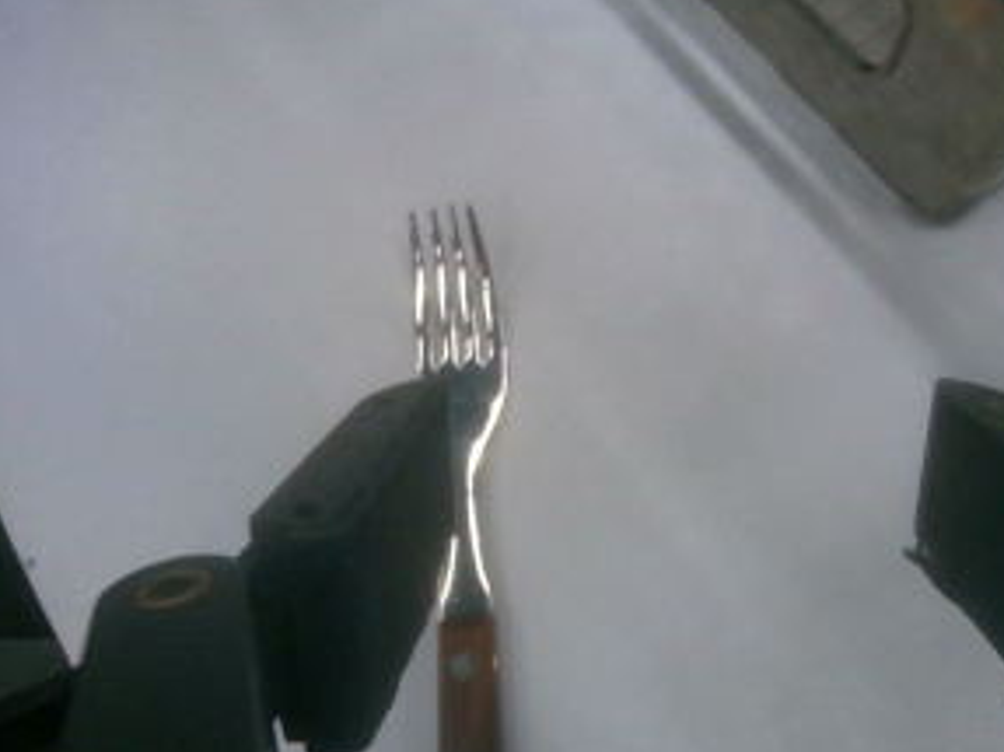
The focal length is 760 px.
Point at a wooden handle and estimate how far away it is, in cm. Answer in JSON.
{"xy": [467, 634], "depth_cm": 18.1}
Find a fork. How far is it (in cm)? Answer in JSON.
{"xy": [456, 330], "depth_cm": 21.2}
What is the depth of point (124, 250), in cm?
22.4
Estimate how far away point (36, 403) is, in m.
0.21
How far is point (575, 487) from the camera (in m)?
0.20
